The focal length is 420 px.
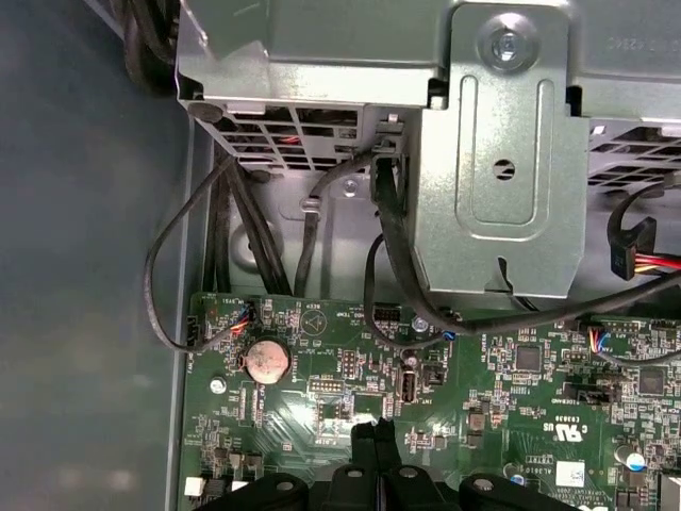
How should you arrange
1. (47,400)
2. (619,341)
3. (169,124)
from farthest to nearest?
(619,341) > (169,124) > (47,400)

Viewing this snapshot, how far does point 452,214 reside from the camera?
11.9 cm

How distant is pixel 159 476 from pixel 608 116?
8.64 inches

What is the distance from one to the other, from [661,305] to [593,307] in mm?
55

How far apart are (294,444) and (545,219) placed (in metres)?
0.151

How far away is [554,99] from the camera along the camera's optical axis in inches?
4.72

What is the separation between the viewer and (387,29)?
12.2 centimetres

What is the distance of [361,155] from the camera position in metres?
0.170

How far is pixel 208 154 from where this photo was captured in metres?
0.206

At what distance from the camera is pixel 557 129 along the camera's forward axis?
11.9 cm

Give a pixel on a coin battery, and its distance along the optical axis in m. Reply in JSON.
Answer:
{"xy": [266, 361], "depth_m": 0.195}

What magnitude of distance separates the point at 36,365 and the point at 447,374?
0.527 feet

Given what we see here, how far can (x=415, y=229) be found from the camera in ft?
0.395

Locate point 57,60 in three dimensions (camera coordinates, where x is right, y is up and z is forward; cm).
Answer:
(-7.4, 5.3, 11.0)

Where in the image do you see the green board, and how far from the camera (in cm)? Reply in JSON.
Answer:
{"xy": [319, 421], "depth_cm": 20.0}

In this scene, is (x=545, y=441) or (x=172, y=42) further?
(x=545, y=441)

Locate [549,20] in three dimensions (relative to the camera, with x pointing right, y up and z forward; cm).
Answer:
(6.1, 7.0, 12.0)

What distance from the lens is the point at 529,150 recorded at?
4.70 inches

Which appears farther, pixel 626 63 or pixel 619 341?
pixel 619 341
